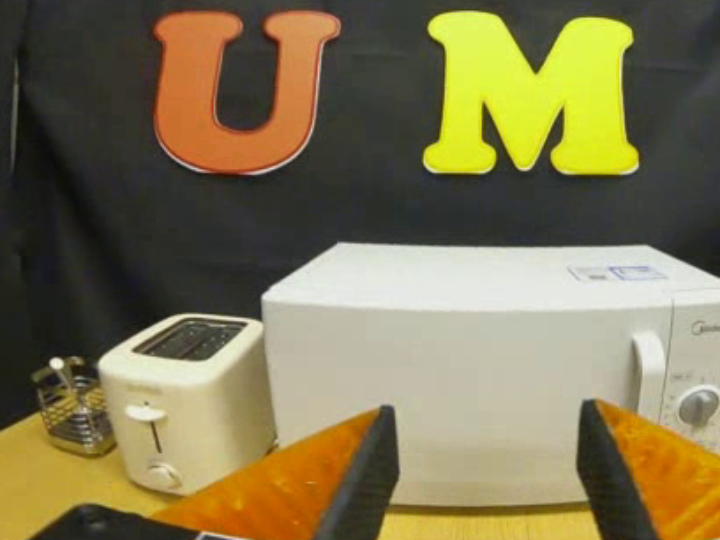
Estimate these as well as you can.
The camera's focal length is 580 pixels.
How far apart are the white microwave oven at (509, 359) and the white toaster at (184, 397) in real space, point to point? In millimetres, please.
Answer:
269 millimetres
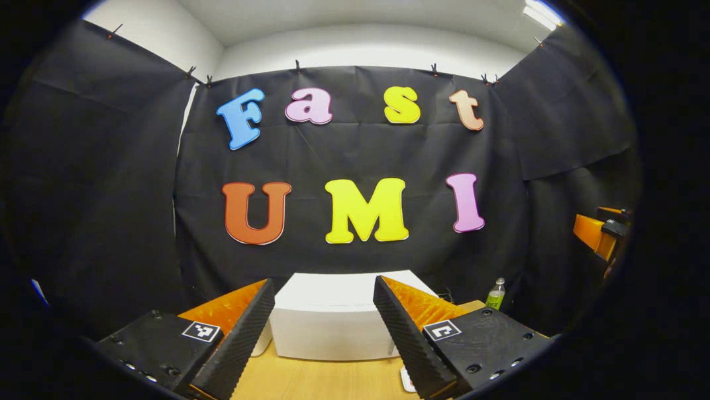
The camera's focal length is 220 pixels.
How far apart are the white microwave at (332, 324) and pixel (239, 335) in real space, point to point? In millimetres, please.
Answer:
386 millimetres
